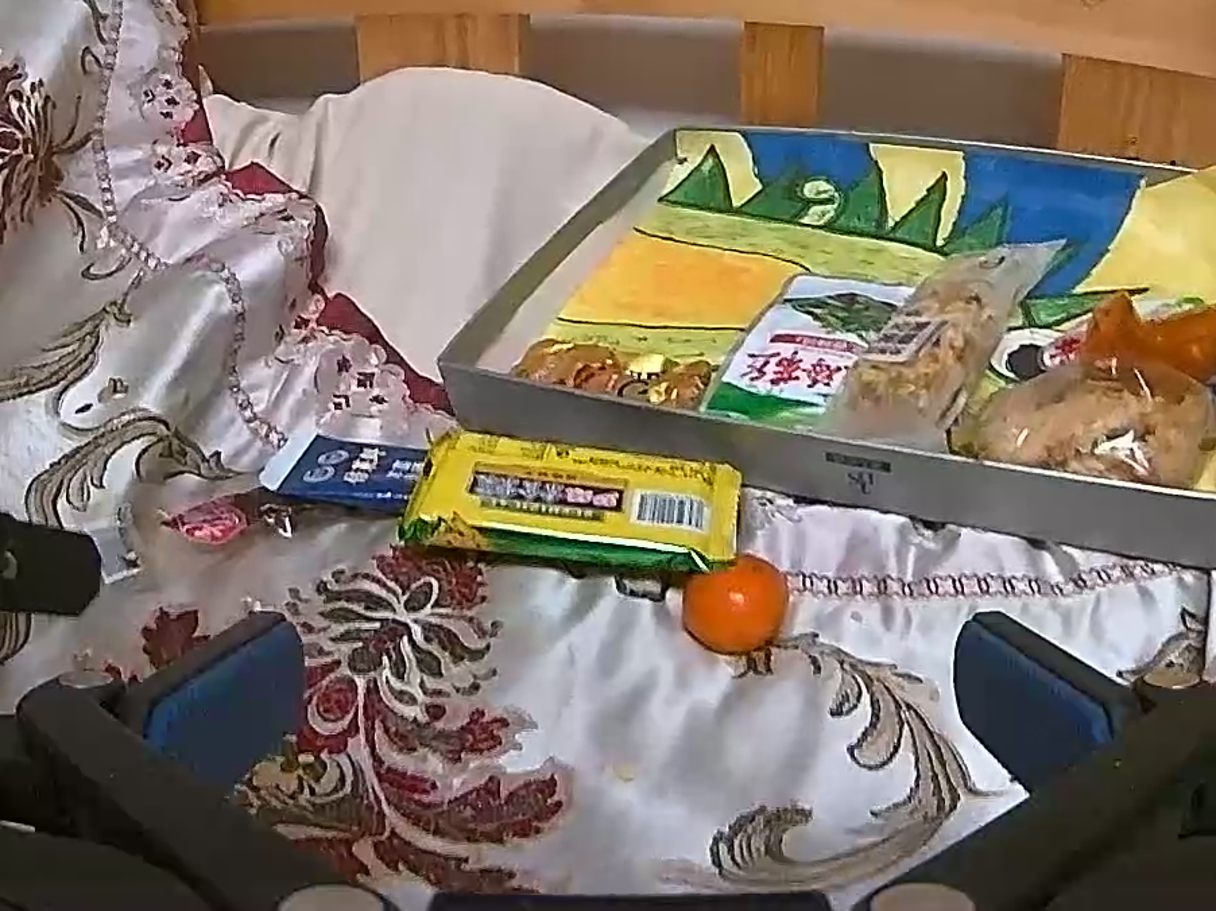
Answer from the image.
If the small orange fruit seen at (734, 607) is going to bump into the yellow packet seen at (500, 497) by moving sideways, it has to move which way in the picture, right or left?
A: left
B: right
A
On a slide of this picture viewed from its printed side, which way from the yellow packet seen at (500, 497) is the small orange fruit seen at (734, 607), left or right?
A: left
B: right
B
